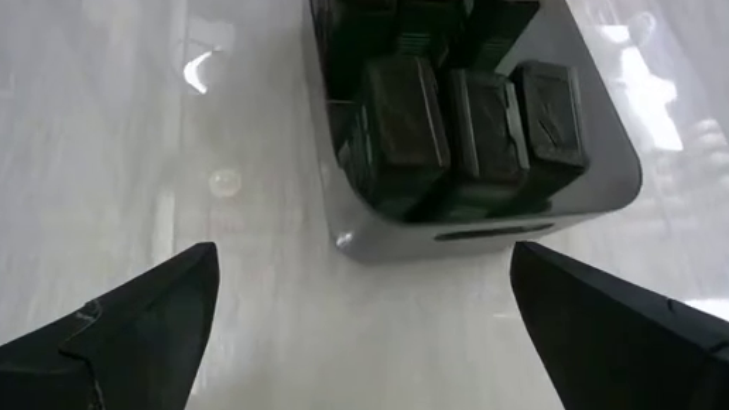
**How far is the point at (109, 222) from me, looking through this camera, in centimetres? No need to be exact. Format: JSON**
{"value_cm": 23}

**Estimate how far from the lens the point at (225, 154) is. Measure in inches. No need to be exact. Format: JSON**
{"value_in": 10}

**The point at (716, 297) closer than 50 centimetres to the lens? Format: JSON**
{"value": true}

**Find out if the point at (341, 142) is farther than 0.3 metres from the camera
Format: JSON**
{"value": false}

